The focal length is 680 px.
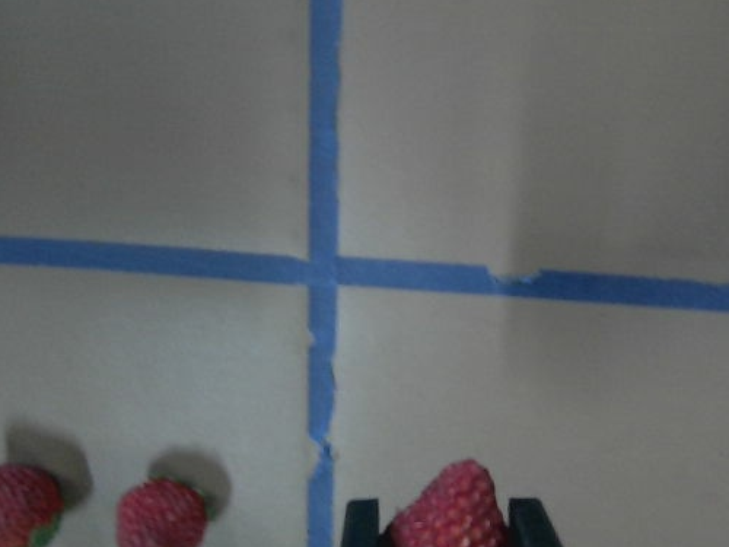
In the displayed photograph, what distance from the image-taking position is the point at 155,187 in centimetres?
22.5

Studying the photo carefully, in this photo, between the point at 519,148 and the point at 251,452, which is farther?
the point at 251,452

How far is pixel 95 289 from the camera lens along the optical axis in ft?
0.78

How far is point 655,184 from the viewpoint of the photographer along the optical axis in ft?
0.67

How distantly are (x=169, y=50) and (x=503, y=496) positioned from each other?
0.19m

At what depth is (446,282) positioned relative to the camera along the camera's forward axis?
22.0 centimetres

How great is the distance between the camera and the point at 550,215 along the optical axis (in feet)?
0.69

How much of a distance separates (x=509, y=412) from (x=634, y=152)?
9.3cm

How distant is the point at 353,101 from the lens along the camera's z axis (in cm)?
21.0

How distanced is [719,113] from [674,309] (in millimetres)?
61

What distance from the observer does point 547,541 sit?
132 millimetres

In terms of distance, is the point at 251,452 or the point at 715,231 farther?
the point at 251,452

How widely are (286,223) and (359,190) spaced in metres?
0.03

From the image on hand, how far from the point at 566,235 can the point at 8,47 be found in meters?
0.19

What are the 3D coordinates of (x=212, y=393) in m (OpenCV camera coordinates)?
(-0.054, 0.042, 0.241)

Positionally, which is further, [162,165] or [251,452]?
[251,452]

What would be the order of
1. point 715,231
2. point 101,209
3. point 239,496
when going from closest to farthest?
point 715,231, point 101,209, point 239,496

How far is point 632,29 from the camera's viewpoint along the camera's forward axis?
0.19 meters

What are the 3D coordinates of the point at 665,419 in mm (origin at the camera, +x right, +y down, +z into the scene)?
(101, 49, 222)

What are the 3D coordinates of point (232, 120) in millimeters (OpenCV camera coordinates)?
(-41, -48, 216)

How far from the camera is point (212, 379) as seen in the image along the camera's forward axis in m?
0.24

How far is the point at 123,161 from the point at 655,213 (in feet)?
0.56

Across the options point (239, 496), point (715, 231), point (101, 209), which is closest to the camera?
point (715, 231)
